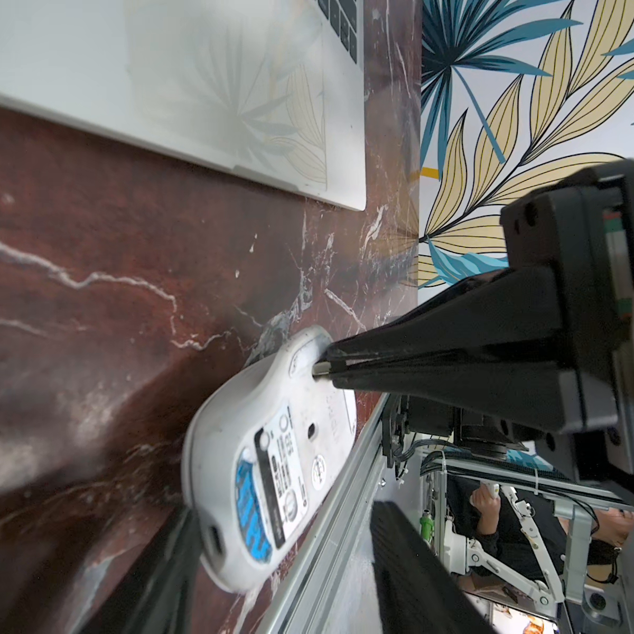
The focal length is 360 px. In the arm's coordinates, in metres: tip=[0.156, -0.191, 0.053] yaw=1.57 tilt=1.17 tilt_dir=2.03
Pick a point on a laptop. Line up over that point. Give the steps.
Laptop: pixel (227, 84)
Where the gripper would land: (245, 505)
Error right in the image ≈ 0.022 m (as if seen from straight overhead; perspective puts the point's pixel left of the landing spot)
Error up in the image ≈ 0.124 m
Image right, in the arm's axes = (cos(yaw), sin(yaw)) = (cos(1.57), sin(1.57)) = (0.001, 1.000)
Image up, in the arm's axes = (-sin(yaw), cos(yaw)) = (-1.000, 0.001)
Move = error right * image right + error up * image up = 0.022 * (0.001, 1.000) + 0.124 * (-1.000, 0.001) = (-0.124, 0.022) m
Goal = tip + move = (0.156, -0.191) + (-0.124, 0.022) = (0.032, -0.169) m
Length of the move = sqrt((-0.124)^2 + 0.022^2) = 0.126 m
Lined up to begin with (within 0.02 m)? 0.126 >= 0.02, so no
